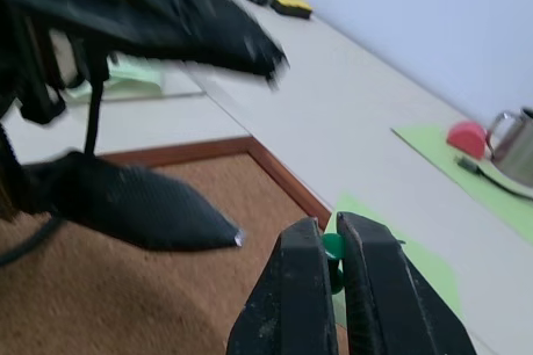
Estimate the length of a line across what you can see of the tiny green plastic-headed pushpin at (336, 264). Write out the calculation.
Real size ≈ 1.2 cm
Edges: (331, 233), (341, 289)
Size in the image = sqrt((341 - 331)^2 + (289 - 233)^2) = 57 px
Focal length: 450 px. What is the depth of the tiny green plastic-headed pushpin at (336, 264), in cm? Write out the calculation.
Depth = focal length * real size / size in the image = 450 * 1.2 / 57 = 9.5 cm
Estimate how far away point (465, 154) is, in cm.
52.5
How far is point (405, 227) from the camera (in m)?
0.354
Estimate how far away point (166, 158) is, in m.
0.296
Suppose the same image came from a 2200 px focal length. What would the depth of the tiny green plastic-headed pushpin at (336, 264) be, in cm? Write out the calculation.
Depth = focal length * real size / size in the image = 2200 * 1.2 / 57 = 46.3 cm
